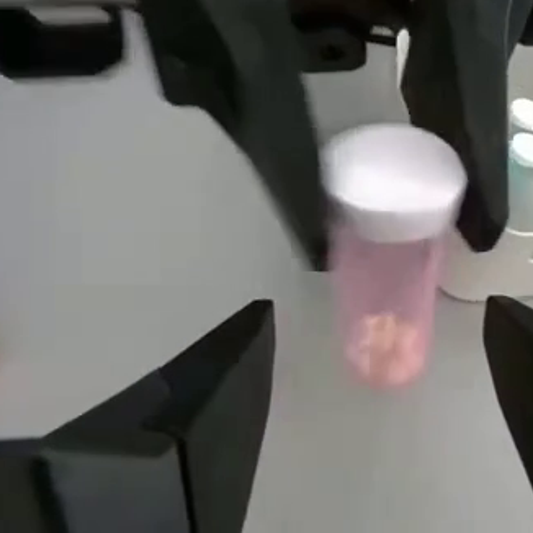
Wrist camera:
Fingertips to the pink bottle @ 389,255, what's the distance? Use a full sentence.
Measured from the fingertips, the pink bottle @ 389,255 is 0.7 inches away.
